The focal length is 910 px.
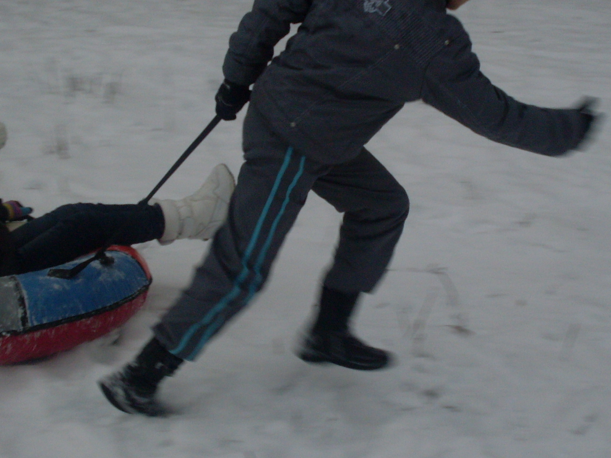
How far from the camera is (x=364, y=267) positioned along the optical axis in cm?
327

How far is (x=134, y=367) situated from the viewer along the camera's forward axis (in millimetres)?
3002

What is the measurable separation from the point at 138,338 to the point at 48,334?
43 cm

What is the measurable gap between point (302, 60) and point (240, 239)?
594 mm

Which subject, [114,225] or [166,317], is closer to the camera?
[166,317]

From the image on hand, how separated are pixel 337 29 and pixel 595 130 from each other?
883mm

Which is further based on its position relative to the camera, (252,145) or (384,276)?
(384,276)

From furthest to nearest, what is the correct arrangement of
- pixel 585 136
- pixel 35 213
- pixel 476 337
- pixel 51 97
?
pixel 51 97, pixel 35 213, pixel 476 337, pixel 585 136

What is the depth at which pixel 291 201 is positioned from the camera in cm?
287

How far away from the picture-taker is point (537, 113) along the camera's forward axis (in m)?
2.77

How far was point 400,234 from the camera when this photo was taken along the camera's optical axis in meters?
3.38

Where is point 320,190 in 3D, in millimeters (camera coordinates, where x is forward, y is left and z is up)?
(3147, -53, 132)

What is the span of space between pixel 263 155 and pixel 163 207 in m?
1.16

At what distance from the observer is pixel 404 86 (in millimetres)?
2709

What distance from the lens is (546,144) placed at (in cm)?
278

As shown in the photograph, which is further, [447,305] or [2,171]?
[2,171]

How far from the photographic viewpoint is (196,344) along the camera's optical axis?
2.95 meters

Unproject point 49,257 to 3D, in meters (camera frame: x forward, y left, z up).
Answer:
(3.61, 0.99, -0.11)

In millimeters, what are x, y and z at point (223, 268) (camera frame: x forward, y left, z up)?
(2893, 256, -124)

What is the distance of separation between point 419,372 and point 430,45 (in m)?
1.34

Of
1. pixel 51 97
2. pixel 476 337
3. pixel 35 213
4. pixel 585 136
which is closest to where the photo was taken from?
pixel 585 136

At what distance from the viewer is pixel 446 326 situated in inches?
150

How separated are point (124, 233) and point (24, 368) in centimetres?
71
